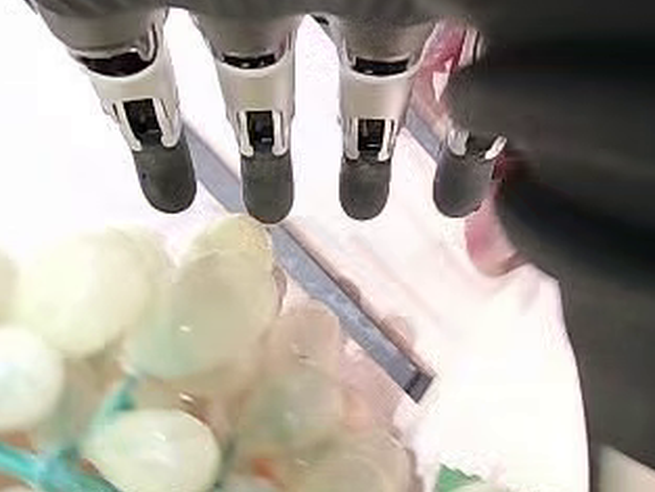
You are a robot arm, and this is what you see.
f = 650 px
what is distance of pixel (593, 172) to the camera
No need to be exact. 6 centimetres
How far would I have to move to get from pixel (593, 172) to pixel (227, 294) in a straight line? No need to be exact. 9 centimetres
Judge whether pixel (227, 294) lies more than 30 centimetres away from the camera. no
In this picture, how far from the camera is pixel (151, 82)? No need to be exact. 13 centimetres
